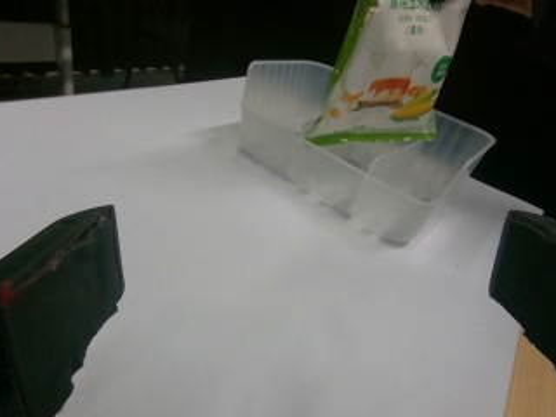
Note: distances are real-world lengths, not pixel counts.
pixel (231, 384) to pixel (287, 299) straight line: 2.9 inches
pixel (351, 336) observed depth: 9.5 inches
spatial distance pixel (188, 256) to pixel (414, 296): 6.8 inches
